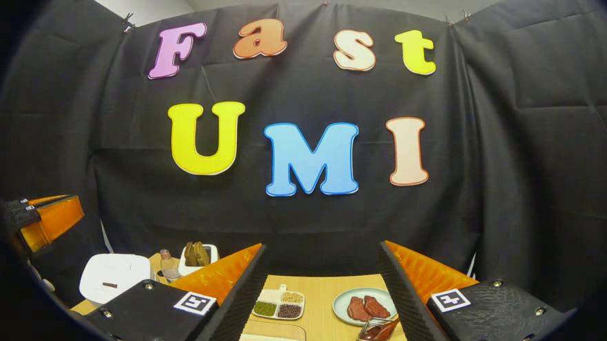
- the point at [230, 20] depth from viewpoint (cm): 80
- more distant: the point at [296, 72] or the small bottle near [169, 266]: point at [296, 72]
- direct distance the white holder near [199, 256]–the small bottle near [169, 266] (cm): 11
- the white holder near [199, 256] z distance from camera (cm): 57
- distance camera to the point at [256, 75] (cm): 80
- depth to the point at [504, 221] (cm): 59
